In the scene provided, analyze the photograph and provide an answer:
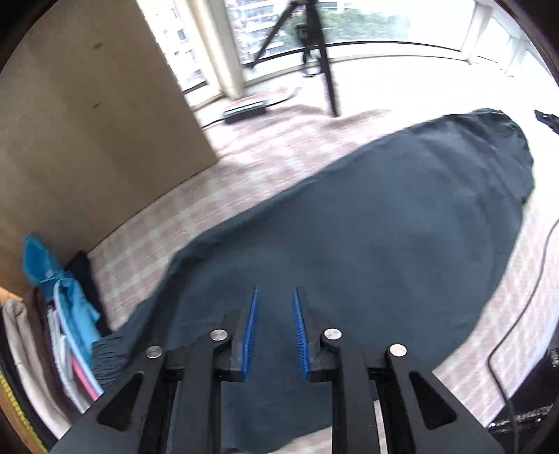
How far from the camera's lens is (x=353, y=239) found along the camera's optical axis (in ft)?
0.566

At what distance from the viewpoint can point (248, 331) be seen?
78 millimetres

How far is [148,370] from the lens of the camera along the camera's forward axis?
0.172ft

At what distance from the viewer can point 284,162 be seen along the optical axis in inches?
8.48

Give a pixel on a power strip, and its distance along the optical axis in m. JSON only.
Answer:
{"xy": [246, 112], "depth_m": 0.237}

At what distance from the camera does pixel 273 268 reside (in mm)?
171

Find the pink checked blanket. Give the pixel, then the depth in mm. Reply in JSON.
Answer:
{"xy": [147, 251], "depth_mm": 208}

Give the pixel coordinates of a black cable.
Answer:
(518, 319)

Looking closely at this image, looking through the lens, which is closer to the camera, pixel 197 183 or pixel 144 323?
pixel 144 323

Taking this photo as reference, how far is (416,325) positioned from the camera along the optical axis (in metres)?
0.141

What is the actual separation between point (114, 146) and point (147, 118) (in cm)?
4.5

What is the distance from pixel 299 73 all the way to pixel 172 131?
219mm

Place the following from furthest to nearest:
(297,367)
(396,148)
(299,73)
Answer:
1. (299,73)
2. (396,148)
3. (297,367)

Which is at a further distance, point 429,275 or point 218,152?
point 218,152

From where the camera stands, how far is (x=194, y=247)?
0.178 m

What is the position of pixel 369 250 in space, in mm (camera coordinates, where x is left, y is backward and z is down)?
(-77, -167, 12)

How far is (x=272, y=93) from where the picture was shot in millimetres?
247

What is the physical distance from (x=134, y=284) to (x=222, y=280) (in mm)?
121

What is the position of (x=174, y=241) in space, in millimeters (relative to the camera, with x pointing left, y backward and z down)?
(108, -206, 6)

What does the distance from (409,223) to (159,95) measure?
25.3 cm

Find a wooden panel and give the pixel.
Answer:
(87, 122)

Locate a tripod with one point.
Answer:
[315,29]
